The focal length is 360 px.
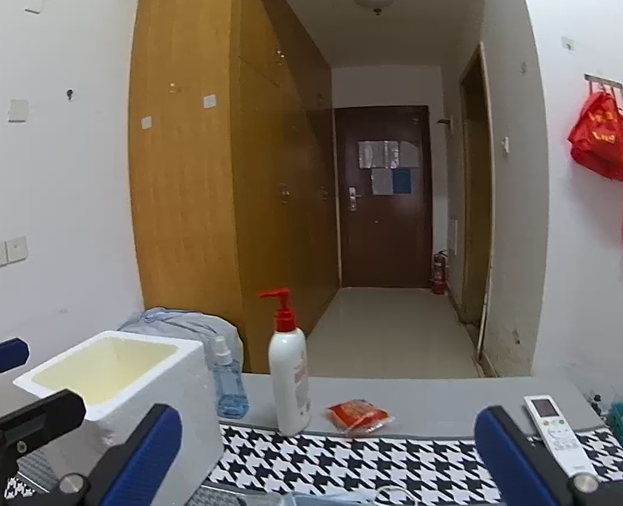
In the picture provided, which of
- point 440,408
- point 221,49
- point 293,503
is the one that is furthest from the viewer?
point 221,49

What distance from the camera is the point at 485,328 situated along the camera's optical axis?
2.000 m

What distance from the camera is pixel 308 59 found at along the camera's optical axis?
276.3cm

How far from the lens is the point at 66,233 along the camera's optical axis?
48.03 inches

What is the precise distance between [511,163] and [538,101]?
1.514 ft

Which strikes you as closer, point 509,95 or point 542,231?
point 542,231

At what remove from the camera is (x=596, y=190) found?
40.49 inches

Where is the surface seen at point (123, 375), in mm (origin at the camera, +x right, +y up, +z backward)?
(-260, -157, -415)

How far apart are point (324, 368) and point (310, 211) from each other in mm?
1244

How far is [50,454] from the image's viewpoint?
273mm

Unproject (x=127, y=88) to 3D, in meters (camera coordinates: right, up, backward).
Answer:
(-0.942, 0.879, -1.521)

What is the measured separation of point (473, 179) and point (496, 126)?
86.9 centimetres

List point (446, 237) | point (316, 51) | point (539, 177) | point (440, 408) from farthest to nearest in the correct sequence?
point (446, 237), point (316, 51), point (539, 177), point (440, 408)

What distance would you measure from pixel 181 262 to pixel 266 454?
4.449 feet

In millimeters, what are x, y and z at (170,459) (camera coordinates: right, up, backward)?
(-45, -62, -89)

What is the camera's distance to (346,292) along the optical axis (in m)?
3.838

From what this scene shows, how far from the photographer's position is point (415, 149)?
3643 mm

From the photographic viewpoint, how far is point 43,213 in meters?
1.099

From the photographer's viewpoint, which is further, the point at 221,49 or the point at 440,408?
the point at 221,49

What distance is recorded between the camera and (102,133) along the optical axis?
4.604ft

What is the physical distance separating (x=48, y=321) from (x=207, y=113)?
1.093 metres

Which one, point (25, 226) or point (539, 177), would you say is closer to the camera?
point (25, 226)

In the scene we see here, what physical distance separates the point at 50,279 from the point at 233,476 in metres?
1.227
